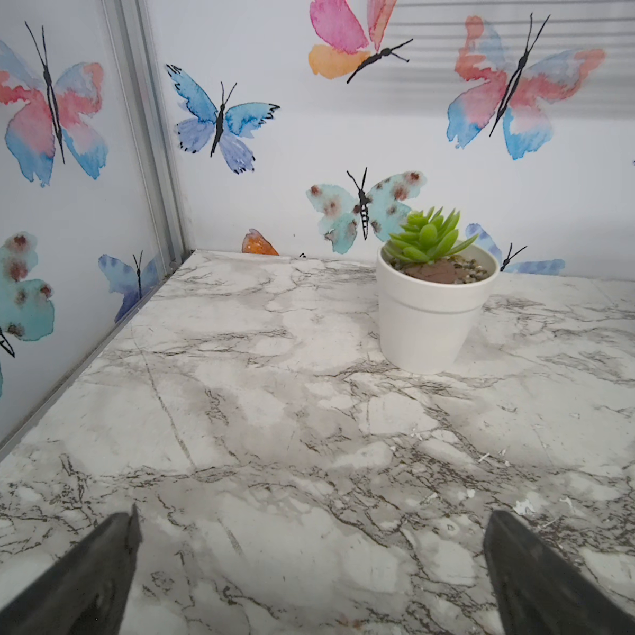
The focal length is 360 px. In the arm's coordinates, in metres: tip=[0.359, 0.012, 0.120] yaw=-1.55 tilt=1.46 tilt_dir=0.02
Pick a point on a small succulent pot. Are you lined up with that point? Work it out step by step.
Small succulent pot: at (431, 314)
Where the gripper would land, going straight down: below the picture
Error right in the picture ≈ 0.096 m
Error up in the picture ≈ 0.173 m
Picture right, in the arm's axes = (cos(yaw), sin(yaw)) = (cos(-1.55), sin(-1.55)) = (0.021, -1.000)
Picture up, in the arm's axes = (-sin(yaw), cos(yaw)) = (1.000, 0.021)
Move = error right × picture right + error up × picture up = 0.096 × (0.021, -1.000) + 0.173 × (1.000, 0.021) = (0.175, -0.092) m
Goal = tip + move = (0.359, 0.012) + (0.175, -0.092) = (0.534, -0.080) m
Length of the move = √(0.175² + (-0.092)²) = 0.198 m
Lined up (within 0.02 m)? 0.198 ≥ 0.02, so no
